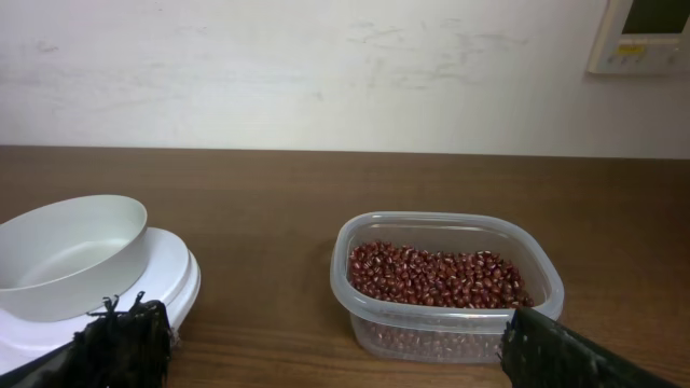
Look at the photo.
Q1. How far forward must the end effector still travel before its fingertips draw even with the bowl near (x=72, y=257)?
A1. 18.8 cm

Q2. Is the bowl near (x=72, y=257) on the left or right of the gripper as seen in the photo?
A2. left

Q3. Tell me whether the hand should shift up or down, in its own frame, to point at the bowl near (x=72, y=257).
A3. down

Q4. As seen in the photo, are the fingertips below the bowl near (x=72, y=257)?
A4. yes

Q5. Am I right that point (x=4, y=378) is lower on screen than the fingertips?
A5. yes

